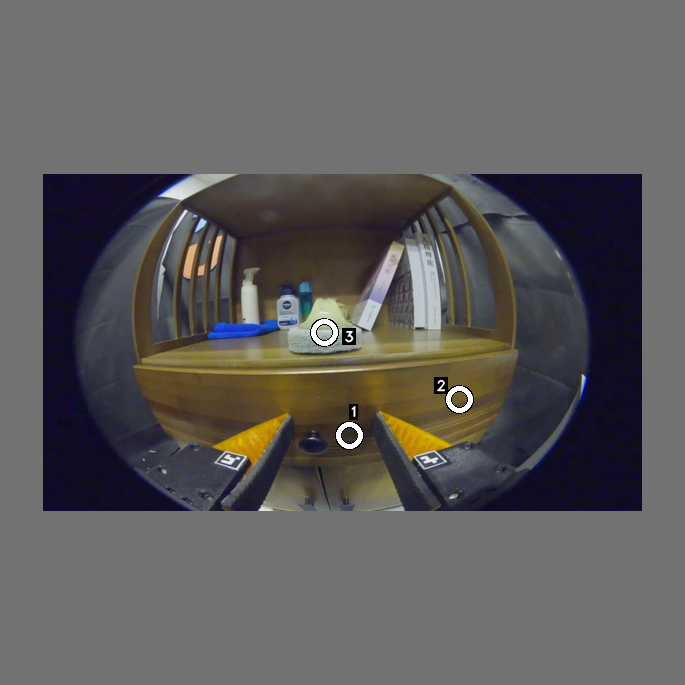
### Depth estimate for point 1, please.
Point 1 has a depth from the camera of 5.7 in.

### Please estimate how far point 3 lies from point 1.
Between point 3 and point 1, the distance is 4.5 in.

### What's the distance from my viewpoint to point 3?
The distance from the camera to point 3 is 5.8 in.

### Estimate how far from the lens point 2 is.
The distance between the lens and point 2 is 6.0 in.

